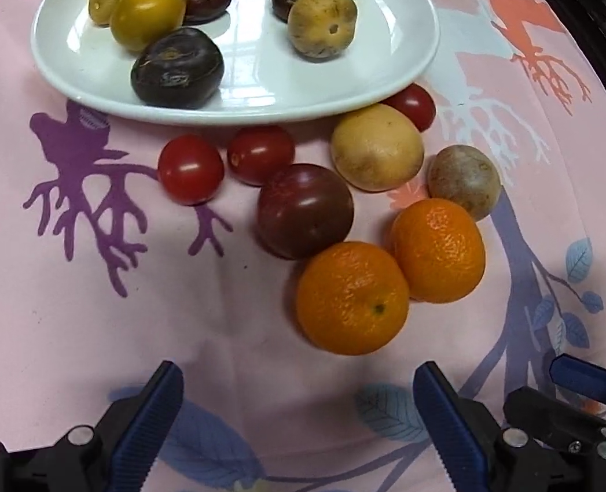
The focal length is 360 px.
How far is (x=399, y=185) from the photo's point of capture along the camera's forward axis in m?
0.17

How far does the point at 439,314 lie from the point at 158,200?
145 millimetres

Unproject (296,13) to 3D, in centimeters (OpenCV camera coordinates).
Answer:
(-0.3, -12.4, 16.0)

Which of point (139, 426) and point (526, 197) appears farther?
point (526, 197)

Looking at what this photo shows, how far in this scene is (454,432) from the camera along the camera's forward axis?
0.08 meters

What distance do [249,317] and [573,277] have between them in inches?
8.49

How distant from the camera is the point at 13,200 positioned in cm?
13.8

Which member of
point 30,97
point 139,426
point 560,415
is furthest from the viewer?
point 30,97

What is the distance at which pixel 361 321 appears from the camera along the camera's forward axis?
12.5cm

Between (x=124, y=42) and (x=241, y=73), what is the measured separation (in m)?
0.07

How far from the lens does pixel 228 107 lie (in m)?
0.16

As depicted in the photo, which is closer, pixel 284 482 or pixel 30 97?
pixel 284 482

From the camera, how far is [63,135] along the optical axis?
14.6 centimetres

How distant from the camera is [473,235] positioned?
0.449ft

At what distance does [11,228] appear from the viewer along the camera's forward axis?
0.14m

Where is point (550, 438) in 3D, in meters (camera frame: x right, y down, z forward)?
(0.097, 0.072, 0.098)

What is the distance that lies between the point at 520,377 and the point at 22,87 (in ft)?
1.14

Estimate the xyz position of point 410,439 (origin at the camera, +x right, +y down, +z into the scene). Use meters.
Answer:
(0.052, 0.091, 0.146)

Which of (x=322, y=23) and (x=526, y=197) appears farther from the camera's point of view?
(x=526, y=197)

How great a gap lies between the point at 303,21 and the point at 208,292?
5.72 inches

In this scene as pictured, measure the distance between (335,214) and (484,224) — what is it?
4.13 inches

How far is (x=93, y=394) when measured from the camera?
4.94 inches

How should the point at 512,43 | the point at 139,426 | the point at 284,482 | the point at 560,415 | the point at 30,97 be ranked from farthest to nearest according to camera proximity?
the point at 512,43, the point at 30,97, the point at 284,482, the point at 560,415, the point at 139,426
